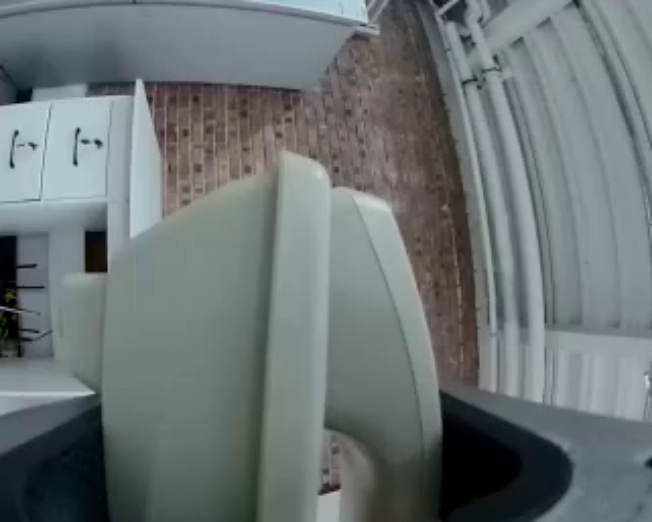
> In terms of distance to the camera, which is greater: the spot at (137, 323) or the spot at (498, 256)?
the spot at (498, 256)
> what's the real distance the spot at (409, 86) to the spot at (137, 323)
7.1 ft
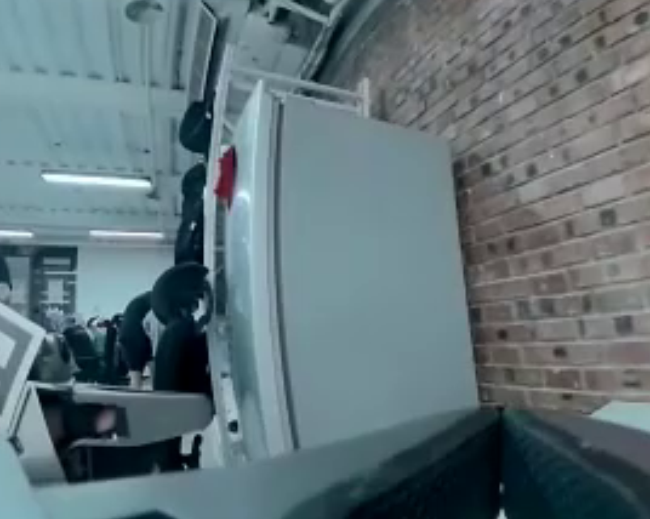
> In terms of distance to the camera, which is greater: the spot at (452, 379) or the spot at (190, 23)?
the spot at (190, 23)
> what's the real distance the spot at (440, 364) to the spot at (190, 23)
8.5 ft
